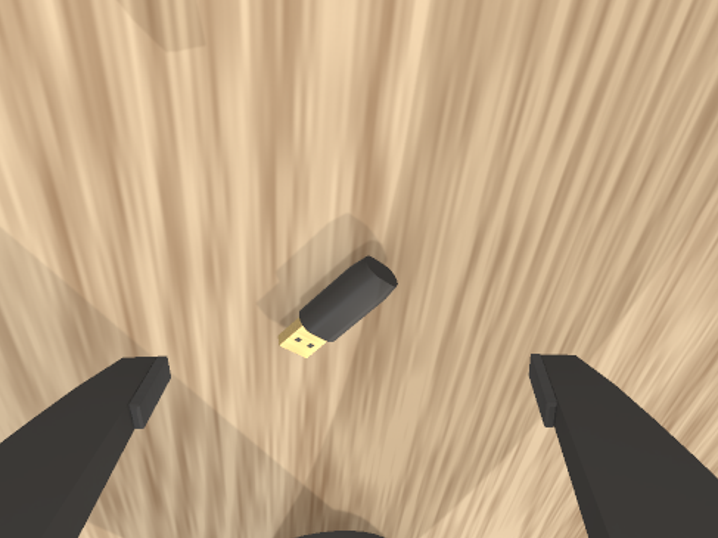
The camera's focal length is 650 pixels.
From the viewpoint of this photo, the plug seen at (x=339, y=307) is 20cm away.
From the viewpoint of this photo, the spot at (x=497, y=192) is 19cm away.
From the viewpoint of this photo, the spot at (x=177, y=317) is 20cm away.
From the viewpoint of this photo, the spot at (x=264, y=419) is 25cm away.
